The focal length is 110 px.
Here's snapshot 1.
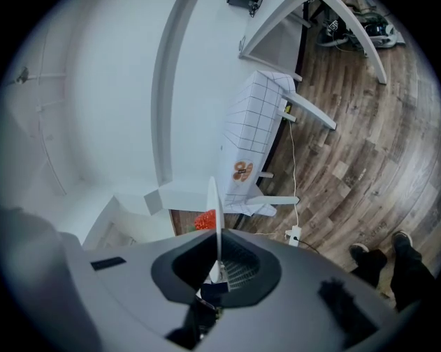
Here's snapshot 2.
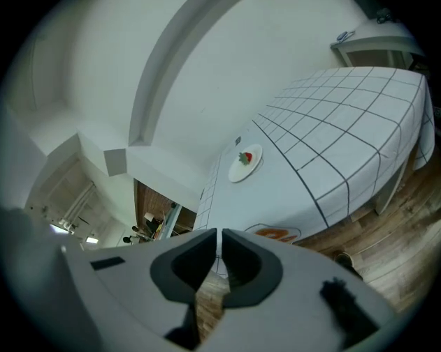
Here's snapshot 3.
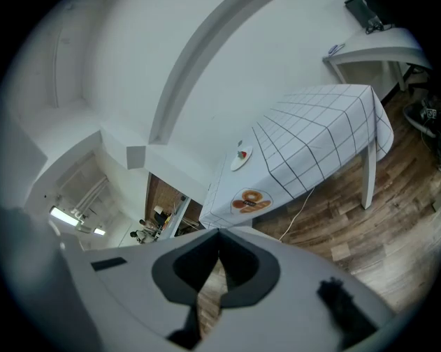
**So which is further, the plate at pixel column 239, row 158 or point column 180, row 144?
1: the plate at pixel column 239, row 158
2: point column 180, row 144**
2

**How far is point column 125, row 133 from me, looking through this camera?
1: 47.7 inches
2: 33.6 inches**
2

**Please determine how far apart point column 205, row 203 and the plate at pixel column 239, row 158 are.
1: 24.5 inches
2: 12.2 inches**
2

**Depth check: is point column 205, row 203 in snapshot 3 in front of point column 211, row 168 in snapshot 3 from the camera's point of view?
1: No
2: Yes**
2

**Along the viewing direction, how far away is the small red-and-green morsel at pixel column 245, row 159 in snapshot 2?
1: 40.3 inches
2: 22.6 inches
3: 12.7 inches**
3

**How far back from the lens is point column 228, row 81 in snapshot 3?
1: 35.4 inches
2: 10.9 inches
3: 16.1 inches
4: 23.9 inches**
4

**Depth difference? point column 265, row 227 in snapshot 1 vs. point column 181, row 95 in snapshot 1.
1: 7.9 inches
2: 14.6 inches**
2

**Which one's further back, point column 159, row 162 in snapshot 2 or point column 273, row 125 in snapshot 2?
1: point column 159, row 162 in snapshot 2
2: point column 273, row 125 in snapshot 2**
1

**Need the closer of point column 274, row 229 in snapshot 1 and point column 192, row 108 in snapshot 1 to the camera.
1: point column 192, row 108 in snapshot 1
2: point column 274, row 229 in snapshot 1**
1

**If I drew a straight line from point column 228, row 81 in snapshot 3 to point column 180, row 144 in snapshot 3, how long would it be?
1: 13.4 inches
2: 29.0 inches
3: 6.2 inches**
2

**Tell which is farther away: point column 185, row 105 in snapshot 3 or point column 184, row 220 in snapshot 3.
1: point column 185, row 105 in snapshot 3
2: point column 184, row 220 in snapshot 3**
2

